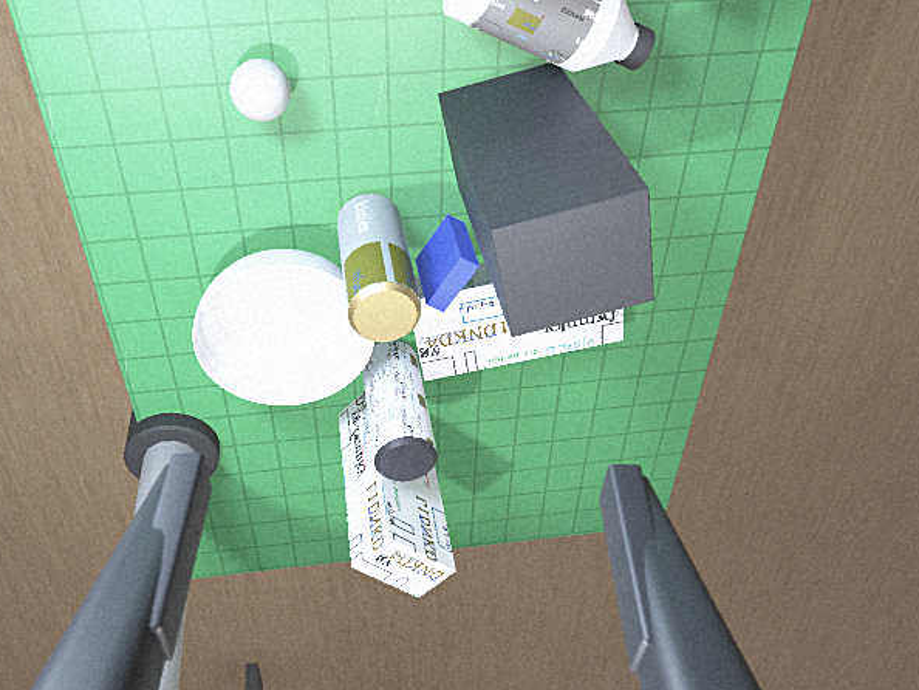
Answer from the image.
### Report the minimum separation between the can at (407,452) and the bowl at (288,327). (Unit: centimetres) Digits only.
2.2

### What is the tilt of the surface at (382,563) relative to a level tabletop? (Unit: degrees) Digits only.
0

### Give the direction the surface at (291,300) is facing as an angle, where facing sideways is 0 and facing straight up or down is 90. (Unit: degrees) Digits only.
90

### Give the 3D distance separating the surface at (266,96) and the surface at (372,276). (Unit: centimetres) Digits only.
14.3

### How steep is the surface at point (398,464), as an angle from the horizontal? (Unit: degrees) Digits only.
0

